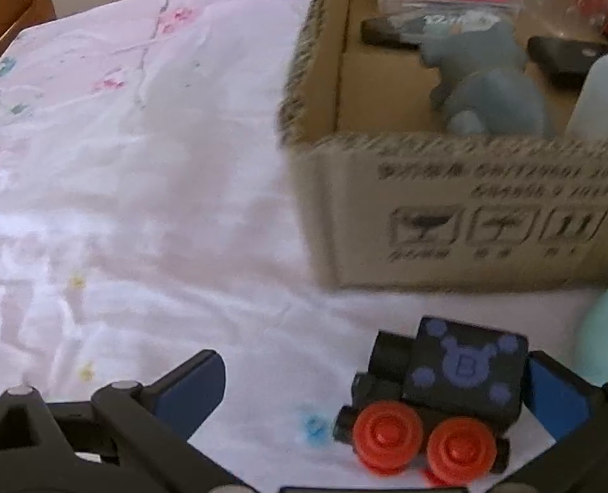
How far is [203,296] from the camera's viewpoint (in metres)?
0.185

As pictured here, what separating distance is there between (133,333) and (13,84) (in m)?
0.252

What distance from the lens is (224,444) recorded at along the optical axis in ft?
0.508

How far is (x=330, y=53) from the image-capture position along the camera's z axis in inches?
7.31

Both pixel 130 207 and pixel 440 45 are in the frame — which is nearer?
pixel 440 45

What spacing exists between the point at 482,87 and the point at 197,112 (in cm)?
15.4

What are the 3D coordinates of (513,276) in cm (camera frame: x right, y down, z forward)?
(7.5, 1.1, 16.1)

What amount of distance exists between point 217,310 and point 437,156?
0.345 feet

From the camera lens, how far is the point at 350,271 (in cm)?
16.5

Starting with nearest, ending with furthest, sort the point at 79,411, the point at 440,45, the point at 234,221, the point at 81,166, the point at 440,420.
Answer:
the point at 79,411, the point at 440,420, the point at 440,45, the point at 234,221, the point at 81,166

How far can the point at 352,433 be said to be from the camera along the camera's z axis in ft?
0.439

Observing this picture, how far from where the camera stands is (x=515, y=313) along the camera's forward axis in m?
0.166

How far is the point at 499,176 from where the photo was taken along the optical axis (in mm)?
118

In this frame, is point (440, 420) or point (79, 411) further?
point (440, 420)

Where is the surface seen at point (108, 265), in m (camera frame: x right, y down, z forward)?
(-0.085, 0.008, 0.197)

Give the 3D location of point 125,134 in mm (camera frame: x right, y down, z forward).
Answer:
(-98, -60, 244)

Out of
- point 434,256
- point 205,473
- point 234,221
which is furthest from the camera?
point 234,221

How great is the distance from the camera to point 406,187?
0.125 m

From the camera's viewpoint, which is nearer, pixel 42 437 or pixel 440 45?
pixel 42 437

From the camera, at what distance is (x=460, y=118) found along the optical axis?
0.152 m

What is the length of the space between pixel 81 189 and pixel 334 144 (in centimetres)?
16.1

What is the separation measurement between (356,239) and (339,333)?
0.136ft
